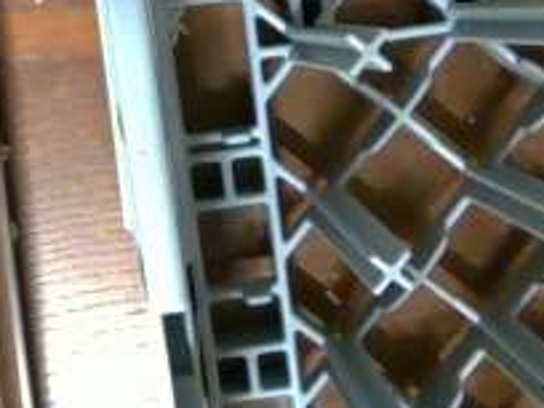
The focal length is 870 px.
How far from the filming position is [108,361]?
1.012ft

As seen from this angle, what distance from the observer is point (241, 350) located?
0.30 meters

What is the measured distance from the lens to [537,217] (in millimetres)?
254

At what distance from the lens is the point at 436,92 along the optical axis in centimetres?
30.2

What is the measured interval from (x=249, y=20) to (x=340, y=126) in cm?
5.0

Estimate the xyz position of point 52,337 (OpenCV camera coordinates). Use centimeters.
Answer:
(-7.8, 4.7, 30.4)

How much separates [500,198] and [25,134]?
0.509 ft

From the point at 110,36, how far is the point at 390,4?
12.7 centimetres

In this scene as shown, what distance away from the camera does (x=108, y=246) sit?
0.30 meters

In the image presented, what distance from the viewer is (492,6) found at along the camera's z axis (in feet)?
0.92

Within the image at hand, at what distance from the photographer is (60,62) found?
284 mm

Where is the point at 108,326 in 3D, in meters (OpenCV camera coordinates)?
(-0.058, 0.043, 0.306)

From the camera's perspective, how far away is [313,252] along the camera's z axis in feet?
1.01

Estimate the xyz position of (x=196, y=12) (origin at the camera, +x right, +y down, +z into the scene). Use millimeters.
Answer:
(-25, -63, 278)

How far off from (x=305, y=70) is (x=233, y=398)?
0.371 ft

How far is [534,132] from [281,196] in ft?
0.29

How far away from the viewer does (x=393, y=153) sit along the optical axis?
303 mm
